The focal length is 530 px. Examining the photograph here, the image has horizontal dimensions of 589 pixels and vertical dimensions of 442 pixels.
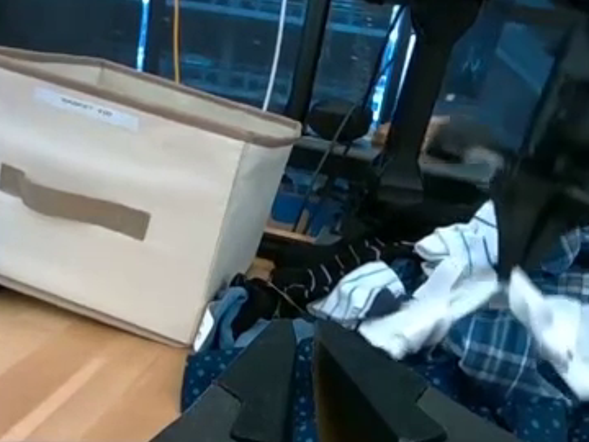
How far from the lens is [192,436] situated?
59 mm

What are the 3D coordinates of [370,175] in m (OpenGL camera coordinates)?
(0.104, 0.062, -0.756)

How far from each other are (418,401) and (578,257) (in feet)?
1.455

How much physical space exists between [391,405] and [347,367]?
1.3cm

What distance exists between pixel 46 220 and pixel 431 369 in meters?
0.357

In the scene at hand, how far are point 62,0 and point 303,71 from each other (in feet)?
9.157

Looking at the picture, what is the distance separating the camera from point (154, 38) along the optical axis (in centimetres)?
334.1

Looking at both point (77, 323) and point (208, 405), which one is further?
point (77, 323)

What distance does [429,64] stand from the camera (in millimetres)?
690

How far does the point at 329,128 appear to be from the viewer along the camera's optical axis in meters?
1.205

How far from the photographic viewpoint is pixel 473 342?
1.315 ft

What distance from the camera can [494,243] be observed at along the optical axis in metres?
0.485

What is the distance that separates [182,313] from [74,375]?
10.8cm

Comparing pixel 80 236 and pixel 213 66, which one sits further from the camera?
pixel 213 66

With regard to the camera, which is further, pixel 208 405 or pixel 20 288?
pixel 20 288

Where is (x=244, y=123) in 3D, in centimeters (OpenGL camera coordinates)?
(-6.8, 13.0, -71.5)

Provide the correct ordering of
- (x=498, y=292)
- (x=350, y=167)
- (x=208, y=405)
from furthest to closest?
(x=350, y=167), (x=498, y=292), (x=208, y=405)

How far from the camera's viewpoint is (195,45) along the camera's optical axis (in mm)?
3347

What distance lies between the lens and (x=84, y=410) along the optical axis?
37.4 centimetres

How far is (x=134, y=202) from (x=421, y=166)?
0.417 m

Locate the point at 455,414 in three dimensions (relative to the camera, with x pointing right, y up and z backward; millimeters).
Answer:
(20, -24, -67)

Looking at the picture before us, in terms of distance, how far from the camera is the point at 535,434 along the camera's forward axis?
34.4cm

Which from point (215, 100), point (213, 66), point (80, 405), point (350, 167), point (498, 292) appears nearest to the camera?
point (80, 405)
